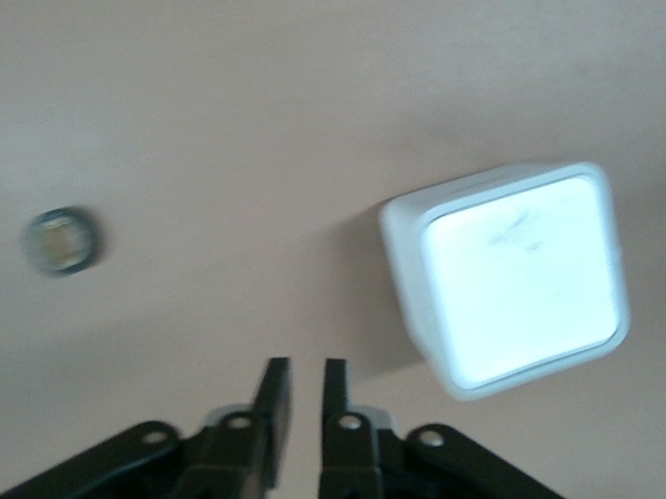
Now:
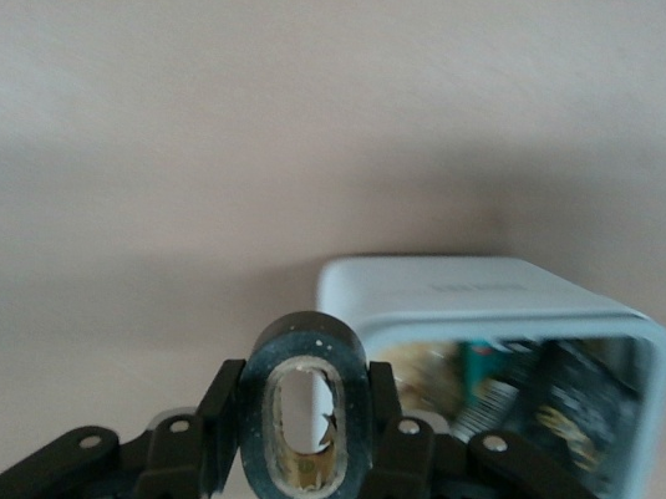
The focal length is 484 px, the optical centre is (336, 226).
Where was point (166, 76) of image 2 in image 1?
[249, 116]
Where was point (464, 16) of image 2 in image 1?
[426, 15]
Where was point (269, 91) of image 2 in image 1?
[315, 105]
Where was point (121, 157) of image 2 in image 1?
[236, 176]
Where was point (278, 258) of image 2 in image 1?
[352, 212]
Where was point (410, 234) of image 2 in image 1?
[434, 170]
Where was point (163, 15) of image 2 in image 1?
[237, 79]
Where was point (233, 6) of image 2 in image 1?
[278, 59]
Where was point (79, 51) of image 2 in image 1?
[193, 118]
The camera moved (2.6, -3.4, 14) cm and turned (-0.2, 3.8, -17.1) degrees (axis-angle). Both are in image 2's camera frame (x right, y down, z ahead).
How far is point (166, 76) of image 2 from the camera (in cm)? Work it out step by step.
Same point in image 1: (249, 116)
Lens distortion: small
Corrected for the turn = (249, 116) rotated by (0.2, -3.8, 17.1) degrees = (253, 87)
Parallax in x = 253 - 166 = 87 px
Pixels from centre = 253 - 336 = -83 px
Depth = (focal length * move right - pixels from centre * move ahead) / parallax = (484 * 2.6 - (-83) * 14) / 87 = (1258.4 - (-1162)) / 87 = 2420.4 / 87 = 27.8 cm
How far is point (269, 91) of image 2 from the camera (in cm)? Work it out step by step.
Same point in image 1: (315, 105)
Lens distortion: small
Corrected for the turn = (315, 105) rotated by (0.2, -3.8, 17.1) degrees = (320, 97)
Parallax in x = 320 - 269 = 51 px
Pixels from centre = 320 - 336 = -16 px
Depth = (focal length * move right - pixels from centre * move ahead) / parallax = (484 * 2.6 - (-16) * 14) / 51 = (1258.4 - (-224)) / 51 = 1482.4 / 51 = 29.1 cm
